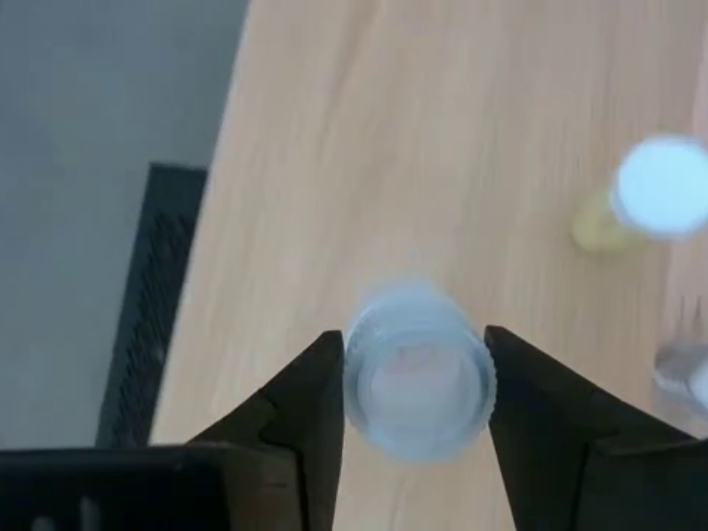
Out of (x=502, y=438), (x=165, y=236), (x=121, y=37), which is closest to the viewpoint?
(x=502, y=438)

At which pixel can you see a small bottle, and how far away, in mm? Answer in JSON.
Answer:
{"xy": [415, 391], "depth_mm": 90}

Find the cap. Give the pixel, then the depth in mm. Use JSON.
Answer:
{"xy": [359, 387], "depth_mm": 91}

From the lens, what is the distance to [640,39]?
189mm

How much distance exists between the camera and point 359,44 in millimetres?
209

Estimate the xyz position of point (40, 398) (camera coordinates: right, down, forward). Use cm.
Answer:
(-81.0, 34.6, 123.8)

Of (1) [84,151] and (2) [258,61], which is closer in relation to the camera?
(2) [258,61]

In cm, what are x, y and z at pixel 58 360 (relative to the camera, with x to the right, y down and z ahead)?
(-76.4, 24.6, 124.0)

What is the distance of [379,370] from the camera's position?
0.295ft

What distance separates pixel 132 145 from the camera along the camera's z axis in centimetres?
126.7

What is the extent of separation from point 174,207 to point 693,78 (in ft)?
2.03

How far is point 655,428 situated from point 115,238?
1.35 metres

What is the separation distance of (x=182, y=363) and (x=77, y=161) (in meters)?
1.31

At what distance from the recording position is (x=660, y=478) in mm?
47

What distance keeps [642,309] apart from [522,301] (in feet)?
0.14

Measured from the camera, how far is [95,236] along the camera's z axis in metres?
1.26

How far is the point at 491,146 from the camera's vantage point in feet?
0.64

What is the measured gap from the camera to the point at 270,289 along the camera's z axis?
203mm
